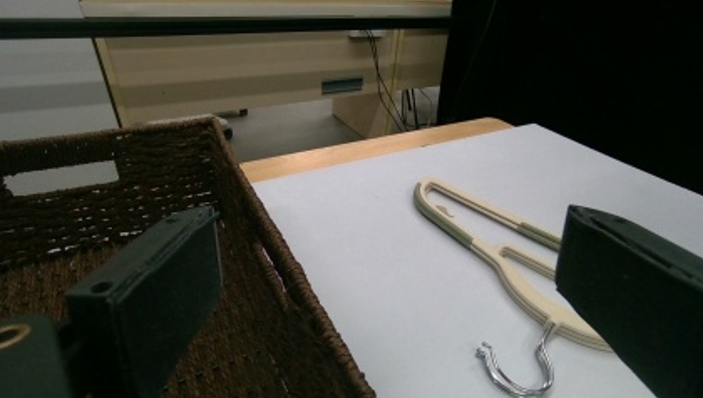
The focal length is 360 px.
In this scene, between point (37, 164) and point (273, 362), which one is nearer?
point (273, 362)

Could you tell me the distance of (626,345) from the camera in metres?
0.07

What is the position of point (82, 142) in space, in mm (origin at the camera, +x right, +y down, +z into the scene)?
(-231, -48, 310)

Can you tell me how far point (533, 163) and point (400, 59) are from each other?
4.195 feet

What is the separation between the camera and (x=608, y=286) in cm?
7.5

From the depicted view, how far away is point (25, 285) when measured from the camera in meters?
0.31

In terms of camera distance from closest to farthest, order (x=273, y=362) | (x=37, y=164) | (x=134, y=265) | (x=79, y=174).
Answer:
(x=134, y=265) < (x=273, y=362) < (x=37, y=164) < (x=79, y=174)

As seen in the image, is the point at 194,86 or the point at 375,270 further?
the point at 194,86

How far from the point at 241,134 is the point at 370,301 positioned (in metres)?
1.84

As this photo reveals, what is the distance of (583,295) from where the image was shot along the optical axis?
0.267 feet

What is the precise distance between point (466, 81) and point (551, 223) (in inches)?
45.69

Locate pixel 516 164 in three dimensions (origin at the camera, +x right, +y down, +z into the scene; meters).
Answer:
(0.263, -0.055, 0.578)

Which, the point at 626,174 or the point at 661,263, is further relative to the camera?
the point at 626,174

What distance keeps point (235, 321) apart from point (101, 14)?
1213 mm

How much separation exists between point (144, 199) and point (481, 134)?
55.7 centimetres

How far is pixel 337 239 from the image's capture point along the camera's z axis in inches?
15.61

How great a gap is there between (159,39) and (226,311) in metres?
1.27

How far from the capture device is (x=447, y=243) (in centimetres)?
40.5

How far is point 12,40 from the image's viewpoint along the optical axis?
1018 millimetres

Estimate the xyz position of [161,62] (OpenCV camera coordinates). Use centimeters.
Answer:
(-67.4, -48.4, 127.7)

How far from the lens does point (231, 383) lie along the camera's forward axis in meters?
0.25

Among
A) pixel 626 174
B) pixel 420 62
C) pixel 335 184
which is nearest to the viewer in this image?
pixel 335 184

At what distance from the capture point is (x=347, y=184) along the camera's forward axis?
1.624 feet
